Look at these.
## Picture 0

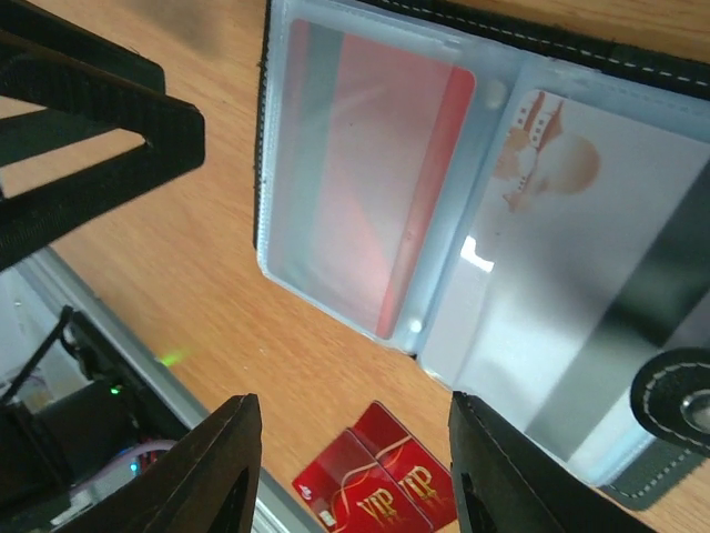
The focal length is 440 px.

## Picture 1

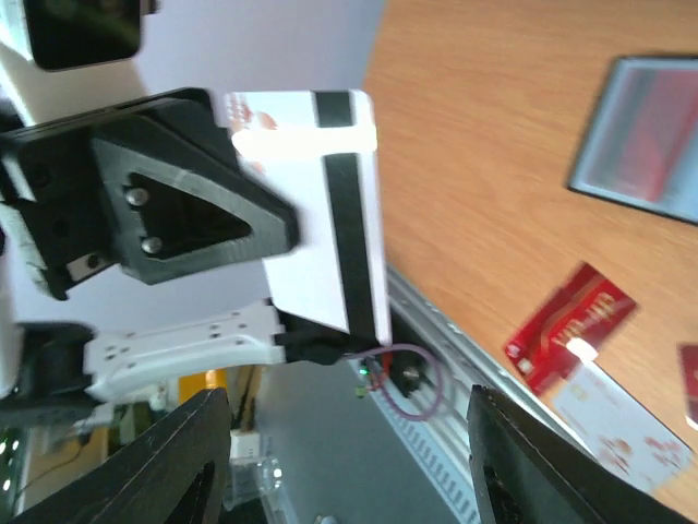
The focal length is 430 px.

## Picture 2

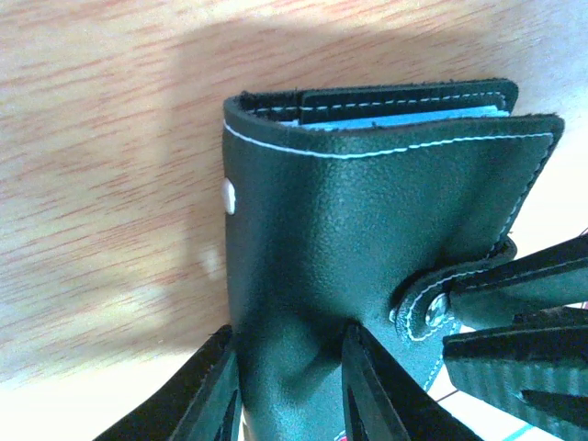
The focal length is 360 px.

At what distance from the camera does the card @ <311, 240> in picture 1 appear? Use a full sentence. The card @ <311, 240> in picture 1 lies at roughly 14.5 centimeters from the camera.
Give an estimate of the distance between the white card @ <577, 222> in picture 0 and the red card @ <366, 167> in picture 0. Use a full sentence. Between the white card @ <577, 222> in picture 0 and the red card @ <366, 167> in picture 0, the distance is 5.5 centimeters.
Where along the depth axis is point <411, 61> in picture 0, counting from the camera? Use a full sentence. Looking through the camera, point <411, 61> in picture 0 is about 10.2 centimeters away.
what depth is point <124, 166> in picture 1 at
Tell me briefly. Point <124, 166> in picture 1 sits 15.0 centimeters from the camera.
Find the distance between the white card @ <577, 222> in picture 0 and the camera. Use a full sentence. The white card @ <577, 222> in picture 0 has a depth from the camera of 9.4 centimeters.
